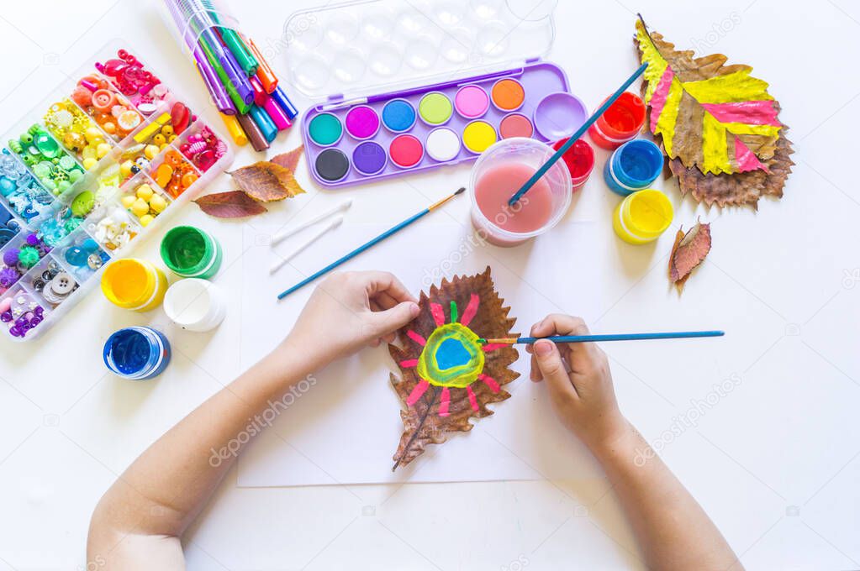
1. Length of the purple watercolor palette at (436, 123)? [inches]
About 8.5 in.
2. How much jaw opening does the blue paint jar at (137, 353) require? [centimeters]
Looks like 3.8 cm.
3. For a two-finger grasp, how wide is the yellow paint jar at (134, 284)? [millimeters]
Close to 36 mm.
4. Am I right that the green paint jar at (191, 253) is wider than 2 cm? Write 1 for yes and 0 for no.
1
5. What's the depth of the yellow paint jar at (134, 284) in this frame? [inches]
17.2 in.
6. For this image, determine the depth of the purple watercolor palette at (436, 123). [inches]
Somewhere near 19.0 in.
